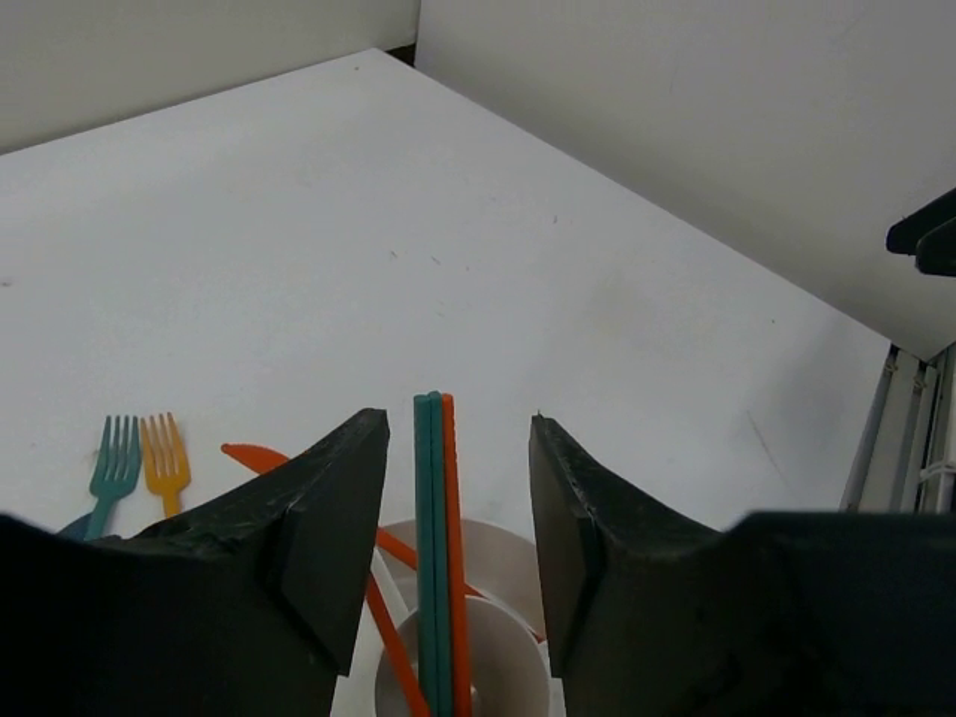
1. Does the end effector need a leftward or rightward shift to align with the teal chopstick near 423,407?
left
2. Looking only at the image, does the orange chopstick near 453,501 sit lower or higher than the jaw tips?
lower
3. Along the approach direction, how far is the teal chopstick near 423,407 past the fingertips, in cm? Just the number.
1.7
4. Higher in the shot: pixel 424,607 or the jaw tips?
the jaw tips
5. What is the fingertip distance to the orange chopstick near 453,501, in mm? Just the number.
45
